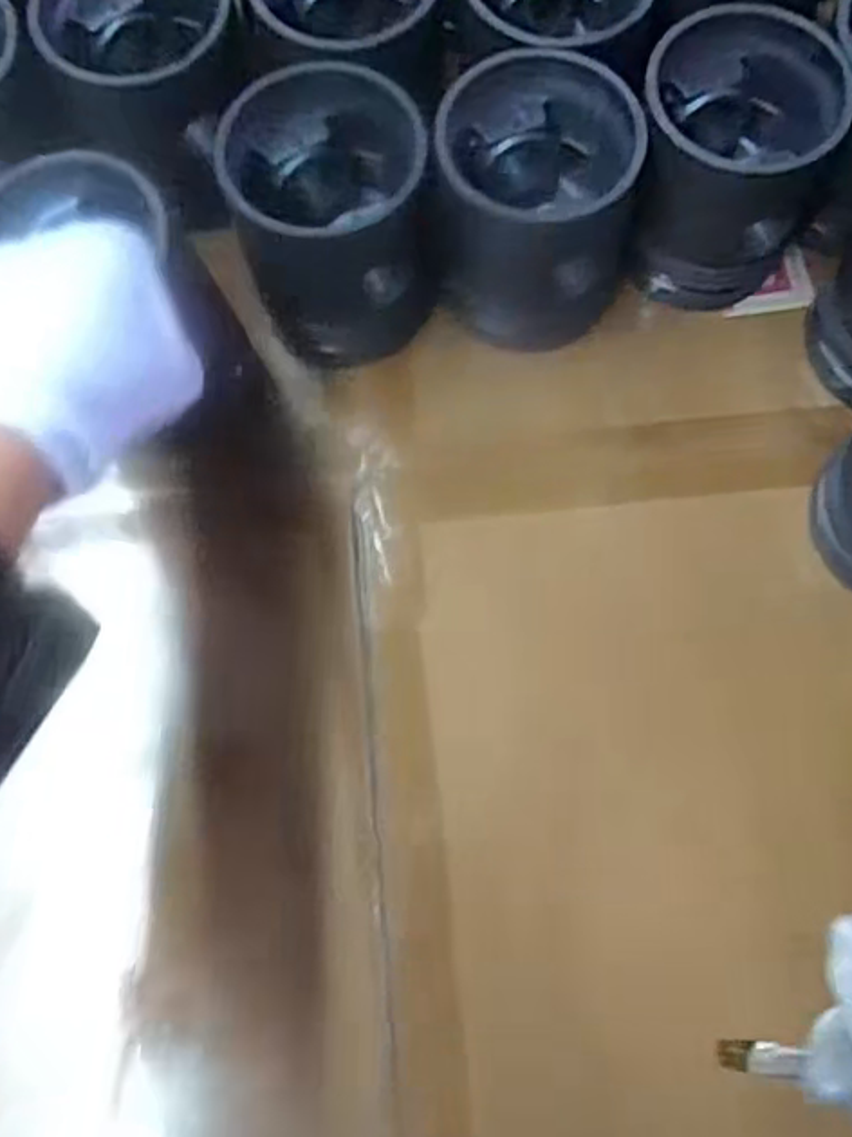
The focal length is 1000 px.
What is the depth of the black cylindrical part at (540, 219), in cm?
48.4
